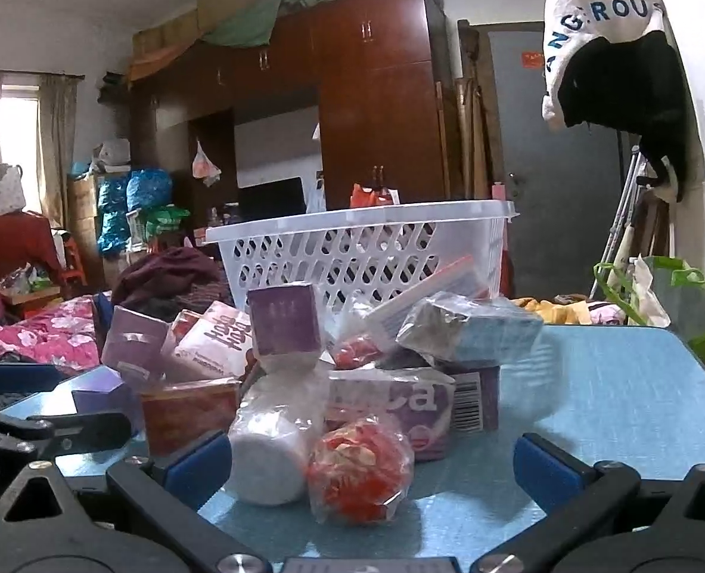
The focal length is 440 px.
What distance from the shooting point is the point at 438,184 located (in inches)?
98.94

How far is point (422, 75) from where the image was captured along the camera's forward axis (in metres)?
2.420

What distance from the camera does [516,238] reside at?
2.665 meters

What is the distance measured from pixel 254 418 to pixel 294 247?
211mm

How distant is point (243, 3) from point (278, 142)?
119.3 cm

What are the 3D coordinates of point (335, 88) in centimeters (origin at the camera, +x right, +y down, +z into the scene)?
(-11.7, -127.1, 265.6)

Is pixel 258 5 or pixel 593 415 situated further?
pixel 258 5

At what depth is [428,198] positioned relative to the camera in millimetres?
2555

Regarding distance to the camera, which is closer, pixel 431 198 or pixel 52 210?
pixel 431 198

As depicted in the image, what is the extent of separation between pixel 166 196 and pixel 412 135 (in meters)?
1.973

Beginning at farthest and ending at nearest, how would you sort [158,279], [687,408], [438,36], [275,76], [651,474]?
1. [275,76]
2. [438,36]
3. [158,279]
4. [687,408]
5. [651,474]

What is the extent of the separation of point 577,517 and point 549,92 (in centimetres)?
142.2

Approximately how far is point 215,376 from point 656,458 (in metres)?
0.254

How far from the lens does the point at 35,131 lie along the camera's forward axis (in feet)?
9.757

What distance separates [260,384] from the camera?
213 mm

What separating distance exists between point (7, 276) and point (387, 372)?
3.198 meters

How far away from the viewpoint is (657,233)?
1373 mm

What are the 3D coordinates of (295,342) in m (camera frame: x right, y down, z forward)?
(-0.028, 0.027, 0.218)

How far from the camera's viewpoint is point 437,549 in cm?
14.8

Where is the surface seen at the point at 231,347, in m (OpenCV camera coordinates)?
(-0.079, 0.038, 0.280)

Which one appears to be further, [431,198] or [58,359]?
[431,198]

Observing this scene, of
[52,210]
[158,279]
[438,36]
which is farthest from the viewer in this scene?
[52,210]

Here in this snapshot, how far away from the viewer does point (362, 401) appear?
205 mm
